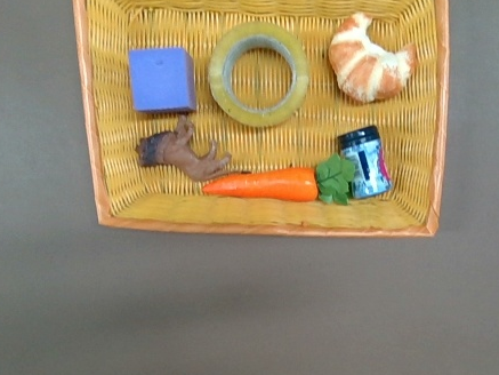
Operator: A tool is carried from the tape straight over to the croissant. Does it head left or right in the picture?
Robot: right
Operator: If the croissant were pushed directly away from the centre of the photo, which way would it move in the image, right or left?
Robot: right
Operator: If a grasp were aimed at the exact centre of this view, on which side of the yellow tray at (127,8) would the gripper close, right or left?
Robot: right
